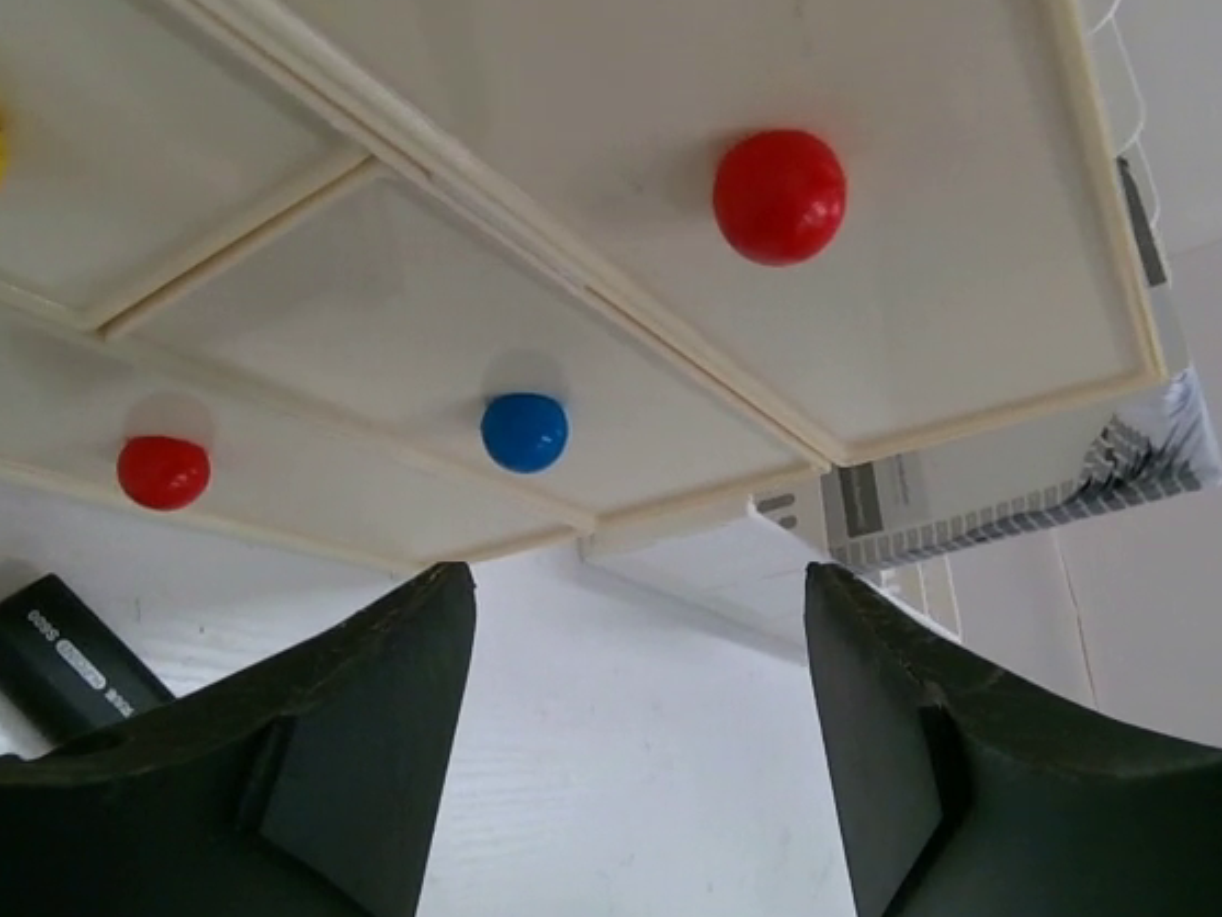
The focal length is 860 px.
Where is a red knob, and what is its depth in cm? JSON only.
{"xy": [779, 194], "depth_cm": 11.7}
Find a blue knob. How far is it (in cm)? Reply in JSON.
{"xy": [525, 433], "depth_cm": 18.5}
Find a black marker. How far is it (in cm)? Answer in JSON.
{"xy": [55, 654], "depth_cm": 19.5}
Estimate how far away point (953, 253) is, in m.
0.146
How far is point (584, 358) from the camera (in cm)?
17.2
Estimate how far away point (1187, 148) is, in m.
0.639
